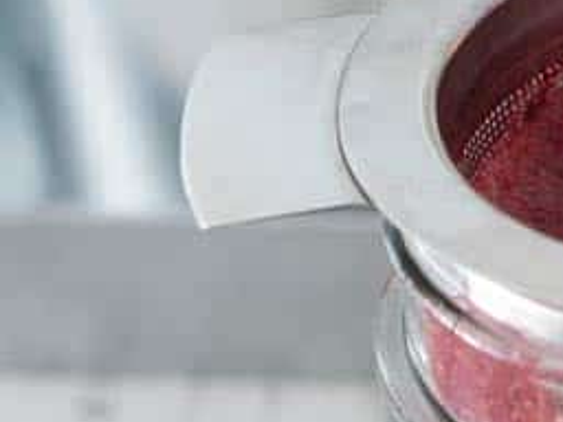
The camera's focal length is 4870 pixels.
> Width across the strainer handle @ (x=269, y=126), please.
around 2.4 cm
